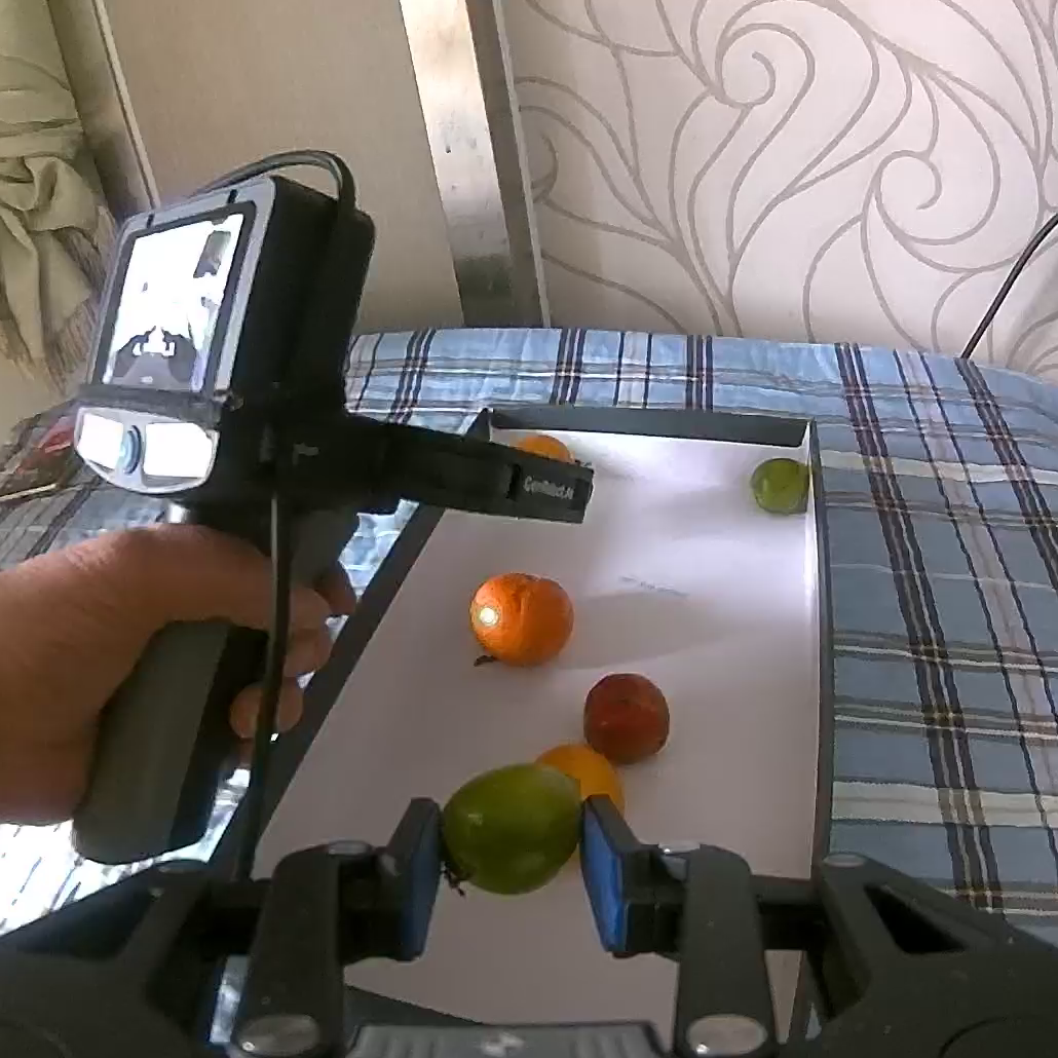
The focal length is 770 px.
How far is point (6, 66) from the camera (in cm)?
40.8
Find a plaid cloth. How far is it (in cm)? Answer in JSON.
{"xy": [1044, 746], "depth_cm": 23.8}
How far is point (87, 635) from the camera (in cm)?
16.4
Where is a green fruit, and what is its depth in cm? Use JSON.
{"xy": [513, 821], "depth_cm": 13.0}
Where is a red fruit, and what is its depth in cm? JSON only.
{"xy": [627, 714], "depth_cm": 24.7}
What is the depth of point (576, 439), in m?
0.388
